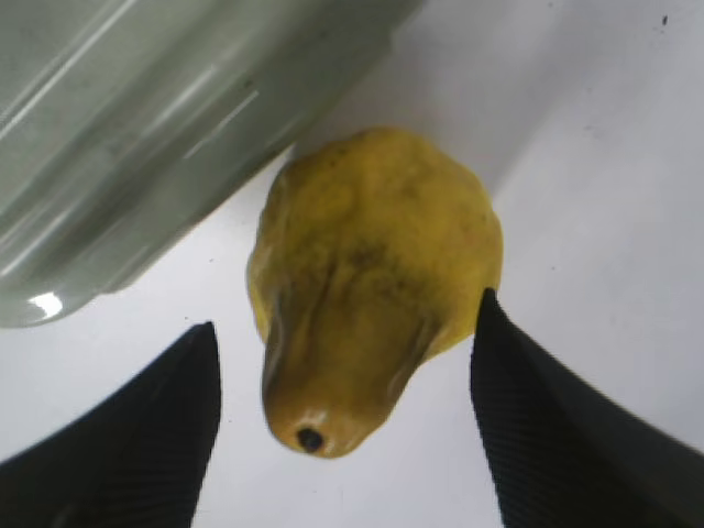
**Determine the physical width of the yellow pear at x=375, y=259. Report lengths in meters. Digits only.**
0.071

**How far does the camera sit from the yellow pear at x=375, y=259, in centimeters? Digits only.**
12.1

